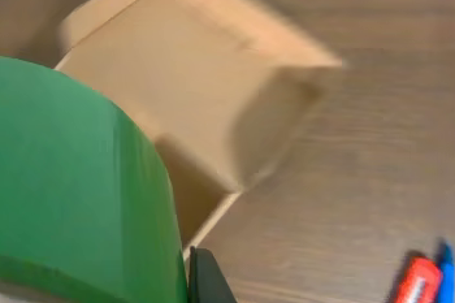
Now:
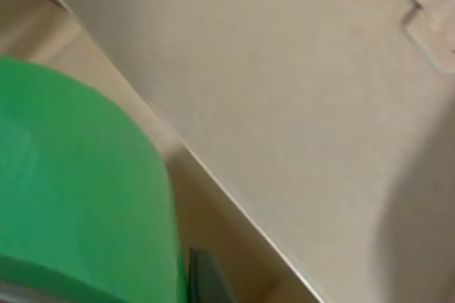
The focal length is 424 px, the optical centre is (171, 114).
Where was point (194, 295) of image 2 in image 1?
on the gripper
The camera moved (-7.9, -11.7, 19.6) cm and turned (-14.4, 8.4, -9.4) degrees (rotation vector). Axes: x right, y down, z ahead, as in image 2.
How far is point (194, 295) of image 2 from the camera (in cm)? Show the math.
Match in image 1: it moves with the camera, so can't triangulate
Depth ~ 7.0 cm
